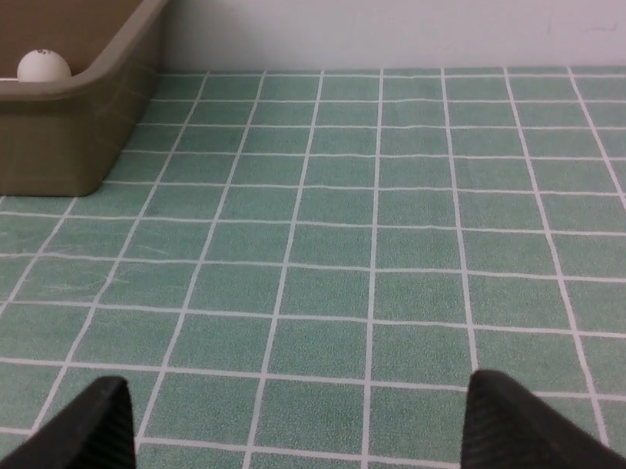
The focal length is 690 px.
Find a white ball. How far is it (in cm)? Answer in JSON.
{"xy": [43, 67], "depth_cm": 53.8}
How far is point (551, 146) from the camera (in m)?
0.47
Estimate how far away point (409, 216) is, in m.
0.41
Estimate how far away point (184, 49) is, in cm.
58.8
